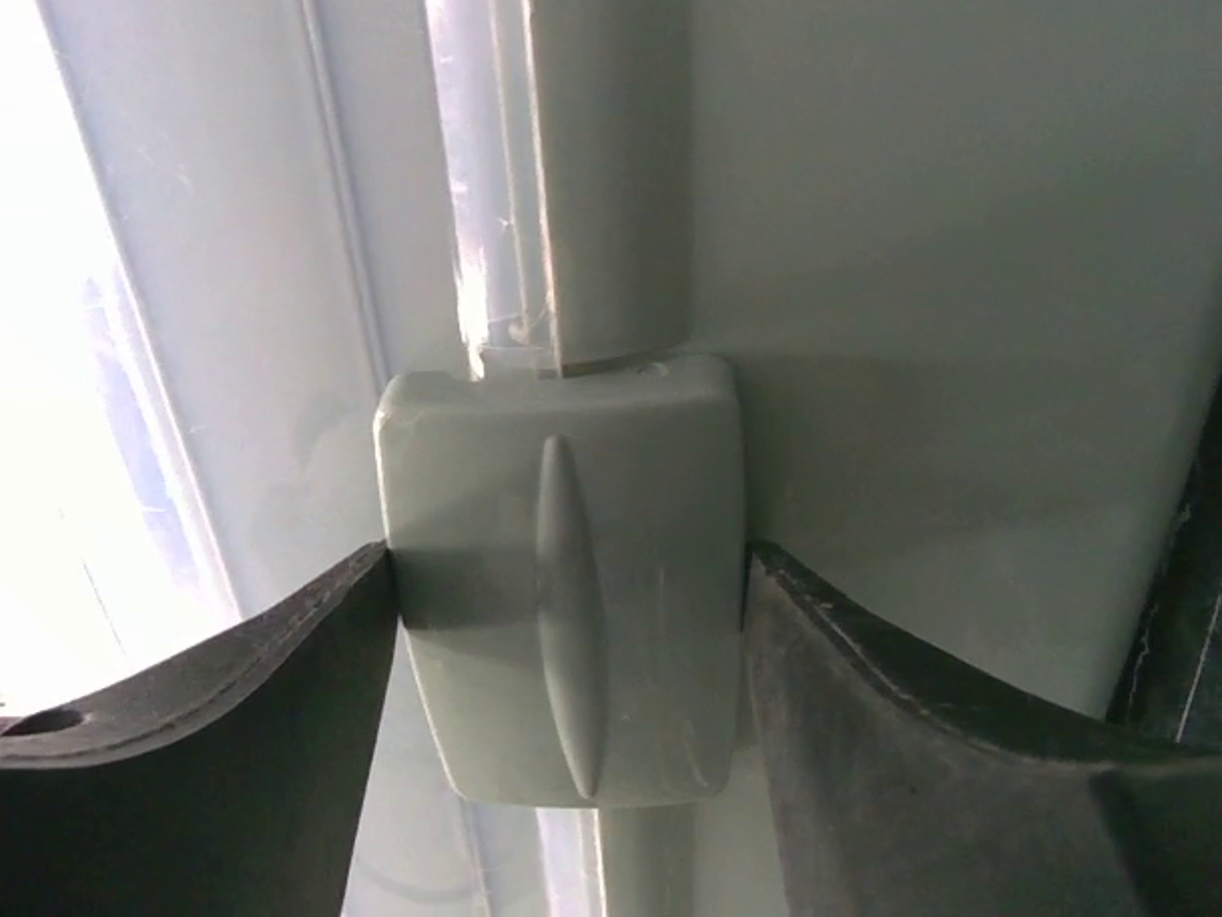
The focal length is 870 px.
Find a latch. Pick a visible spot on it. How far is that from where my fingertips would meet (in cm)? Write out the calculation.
Where the fingertips would meet: pixel (531, 547), depth ≈ 14.9 cm
Latch: pixel (558, 456), depth ≈ 12.7 cm
Forward = object depth - fingertip depth = 12.7 - 14.9 = -2.2 cm
Right of the fingertips ≈ 0.5 cm
Down from the fingertips ≈ -1.6 cm
Distance = sqrt(forward^2 + right^2 + down^2) = sqrt((-2.2)^2 + 0.5^2 + (-1.6)^2) = 2.8 cm
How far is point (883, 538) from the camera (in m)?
0.144
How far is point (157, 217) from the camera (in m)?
0.139
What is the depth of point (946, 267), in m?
0.122
